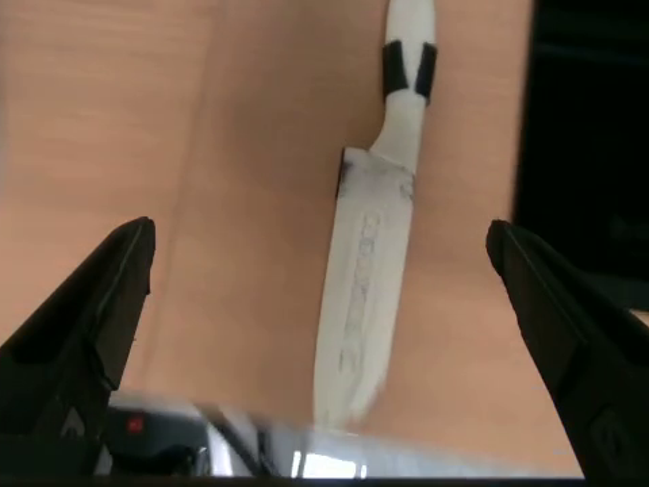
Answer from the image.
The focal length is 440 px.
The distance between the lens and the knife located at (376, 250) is 28.5 centimeters.
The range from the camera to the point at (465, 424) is 28.5 centimeters.
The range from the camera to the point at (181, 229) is 29.3 centimeters.
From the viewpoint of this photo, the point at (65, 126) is 30.0 centimeters away.
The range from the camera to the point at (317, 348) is 27.9 centimeters.
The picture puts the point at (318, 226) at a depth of 29.9 centimeters.
